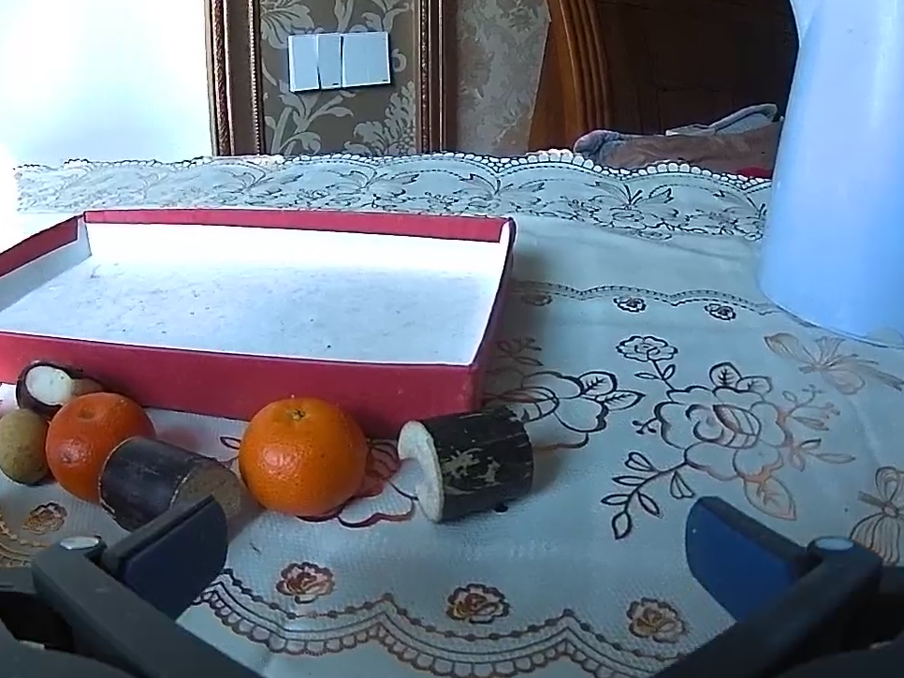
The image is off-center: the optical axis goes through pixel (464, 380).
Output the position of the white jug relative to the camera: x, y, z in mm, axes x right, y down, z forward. (239, -62, 330)
